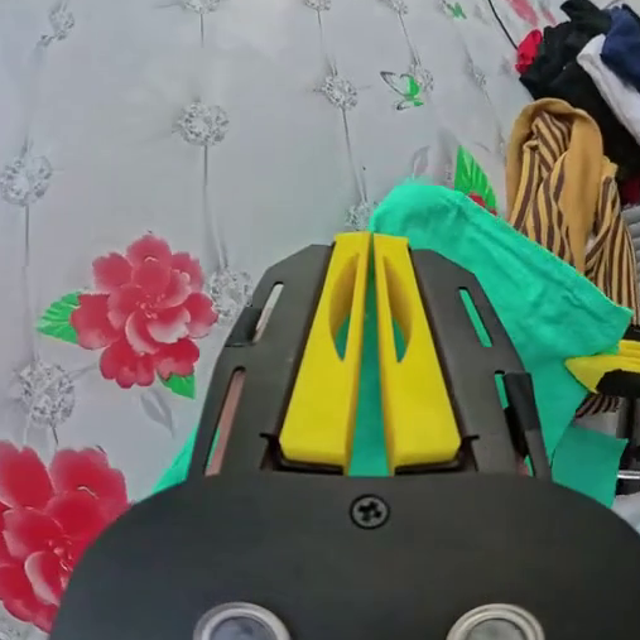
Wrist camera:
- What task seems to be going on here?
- The gripper seems to be handling pieces of clothing or cloth, perhaps to sort or fold them.
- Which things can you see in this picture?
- A black and yellow gripper, green cloth, striped fabric, a pile of dark and white clothes, and a floral-print covering.
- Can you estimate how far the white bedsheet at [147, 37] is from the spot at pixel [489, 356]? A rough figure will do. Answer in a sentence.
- The real-world distance between the spot at pixel [489, 356] and the white bedsheet at [147, 37] is approximately 270 mm.
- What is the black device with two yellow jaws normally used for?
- It is used for gripping and picking up objects.
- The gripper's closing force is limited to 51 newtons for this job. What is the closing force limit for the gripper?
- 51 newtons
